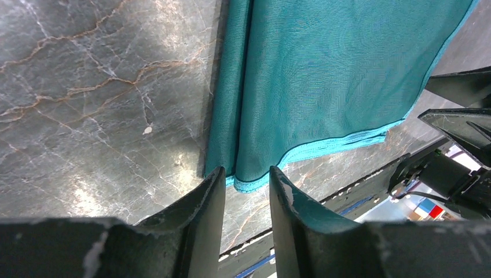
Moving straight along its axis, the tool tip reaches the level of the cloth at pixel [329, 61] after 6.6 centimetres.
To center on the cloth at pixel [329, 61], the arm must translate right.
